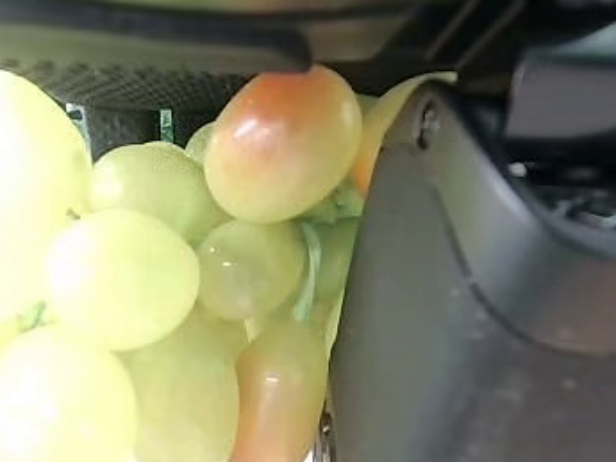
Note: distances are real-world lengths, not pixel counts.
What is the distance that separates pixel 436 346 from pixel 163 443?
4.6cm

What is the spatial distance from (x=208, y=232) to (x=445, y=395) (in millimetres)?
47

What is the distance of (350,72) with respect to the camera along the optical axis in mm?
80

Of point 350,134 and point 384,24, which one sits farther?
point 350,134

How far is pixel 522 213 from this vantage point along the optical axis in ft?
0.182

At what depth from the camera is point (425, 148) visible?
67 mm

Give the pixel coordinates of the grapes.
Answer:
(83, 293)

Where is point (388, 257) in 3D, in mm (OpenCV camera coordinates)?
(11, 4, 75)

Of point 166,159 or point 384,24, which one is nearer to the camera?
point 384,24

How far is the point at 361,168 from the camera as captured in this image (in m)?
0.089

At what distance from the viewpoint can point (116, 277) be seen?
0.073 metres

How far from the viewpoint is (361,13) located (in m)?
0.057

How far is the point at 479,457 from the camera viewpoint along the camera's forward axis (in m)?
0.065

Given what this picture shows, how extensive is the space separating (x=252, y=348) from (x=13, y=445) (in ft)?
0.130

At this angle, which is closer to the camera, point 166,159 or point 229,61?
point 229,61

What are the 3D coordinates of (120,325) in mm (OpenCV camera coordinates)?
(-27, 13, 74)

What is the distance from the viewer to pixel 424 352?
6.7 centimetres

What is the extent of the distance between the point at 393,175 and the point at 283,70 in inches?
0.80
